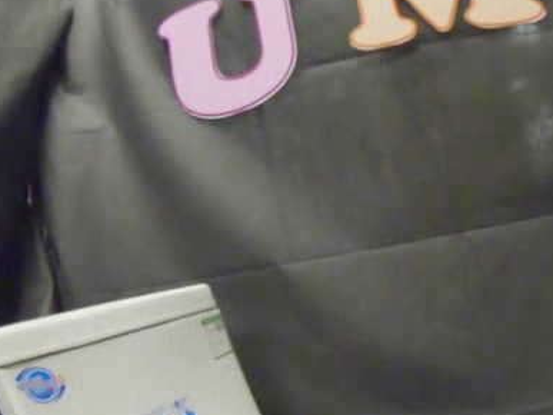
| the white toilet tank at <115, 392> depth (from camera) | 468 mm |
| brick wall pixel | brick wall not visible |
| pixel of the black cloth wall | <477, 213> |
